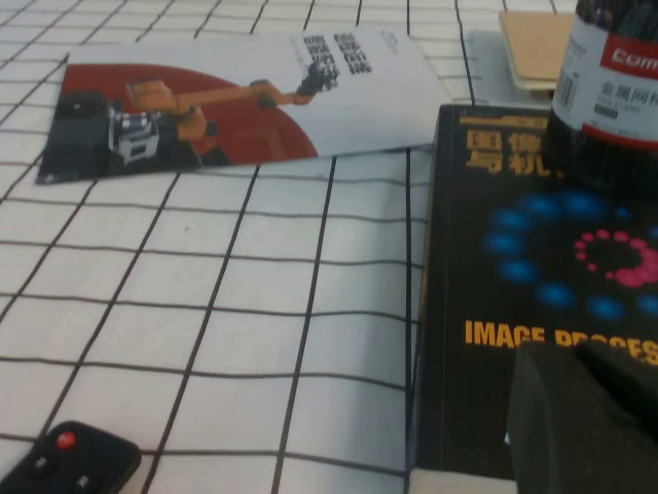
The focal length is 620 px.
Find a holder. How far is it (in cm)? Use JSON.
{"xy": [612, 73], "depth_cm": 28.2}
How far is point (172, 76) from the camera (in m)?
0.48
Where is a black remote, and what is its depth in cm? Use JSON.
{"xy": [67, 463], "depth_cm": 22.4}
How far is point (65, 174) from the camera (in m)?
0.38
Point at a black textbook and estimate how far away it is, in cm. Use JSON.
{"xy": [514, 257], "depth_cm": 27.3}
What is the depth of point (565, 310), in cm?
24.8
